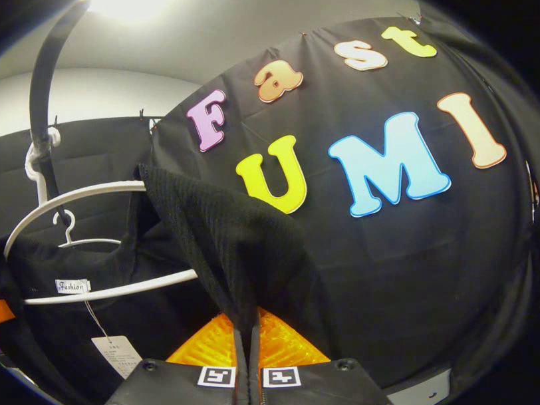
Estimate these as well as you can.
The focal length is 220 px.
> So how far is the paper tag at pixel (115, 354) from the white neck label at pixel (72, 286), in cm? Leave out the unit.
8.5
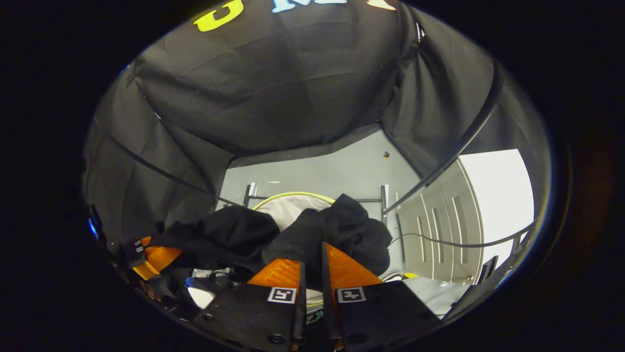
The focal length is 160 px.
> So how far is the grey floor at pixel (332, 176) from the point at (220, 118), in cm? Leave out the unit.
79.3
